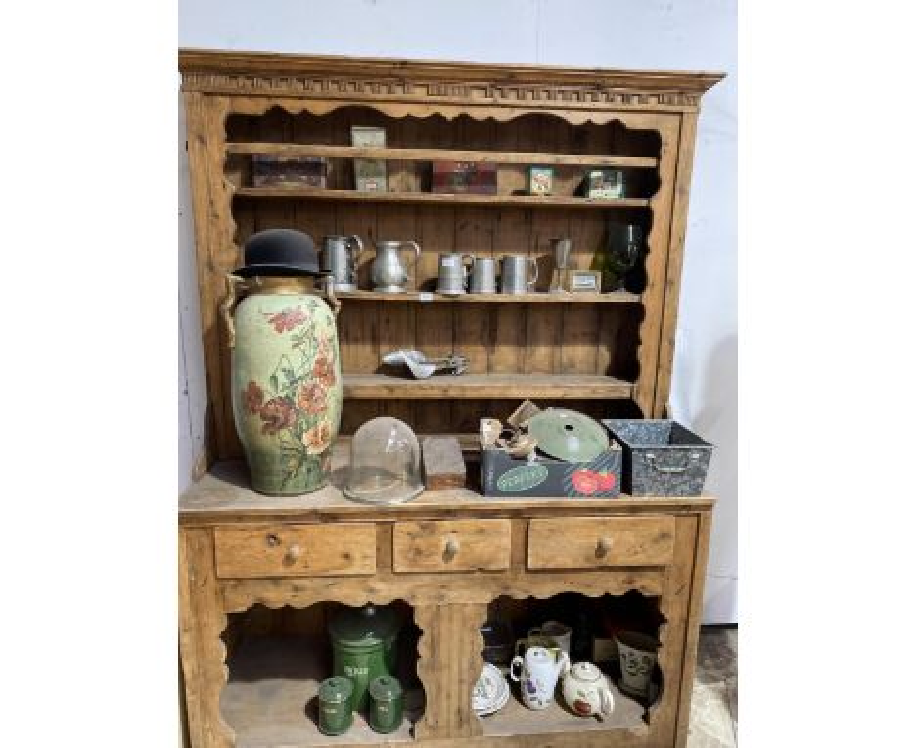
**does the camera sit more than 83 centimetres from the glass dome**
Yes

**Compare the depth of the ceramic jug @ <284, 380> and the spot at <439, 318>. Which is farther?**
The spot at <439, 318>

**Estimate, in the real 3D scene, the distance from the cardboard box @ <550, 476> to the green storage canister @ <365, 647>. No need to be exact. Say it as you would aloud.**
Seventy-eight centimetres

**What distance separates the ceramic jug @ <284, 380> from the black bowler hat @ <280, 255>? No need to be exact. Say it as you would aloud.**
Thirty-three centimetres

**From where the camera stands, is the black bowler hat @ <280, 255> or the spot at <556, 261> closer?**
The black bowler hat @ <280, 255>

